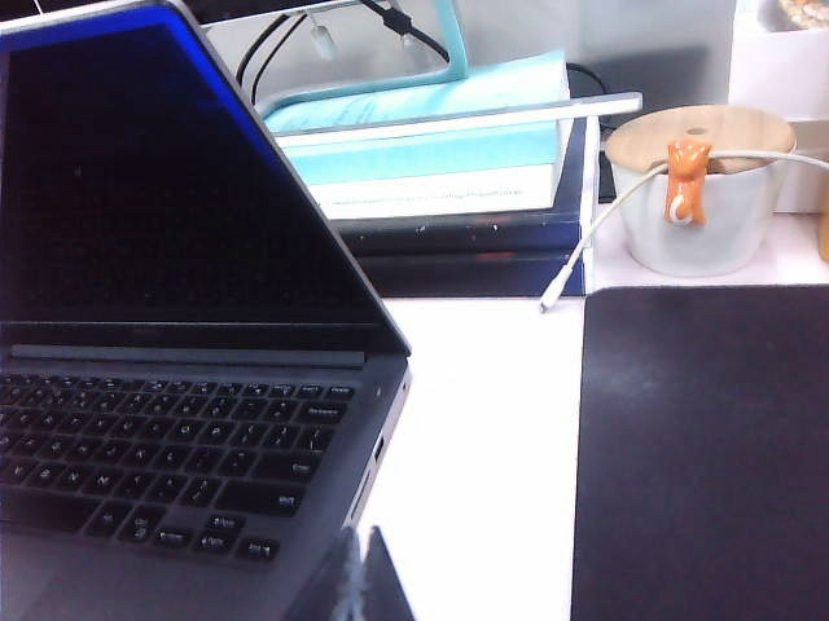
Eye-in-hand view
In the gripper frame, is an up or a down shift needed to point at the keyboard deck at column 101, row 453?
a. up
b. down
b.
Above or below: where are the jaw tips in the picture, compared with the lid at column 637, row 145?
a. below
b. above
a.
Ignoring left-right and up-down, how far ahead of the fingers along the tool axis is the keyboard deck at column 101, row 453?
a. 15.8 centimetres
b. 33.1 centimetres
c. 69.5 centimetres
a.
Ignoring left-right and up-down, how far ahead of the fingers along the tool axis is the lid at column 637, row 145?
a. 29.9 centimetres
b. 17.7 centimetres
a.
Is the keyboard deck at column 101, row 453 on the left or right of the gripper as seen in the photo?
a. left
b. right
a.
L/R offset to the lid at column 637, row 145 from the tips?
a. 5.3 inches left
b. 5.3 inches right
b.
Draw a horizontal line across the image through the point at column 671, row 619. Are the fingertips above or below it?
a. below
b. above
b.
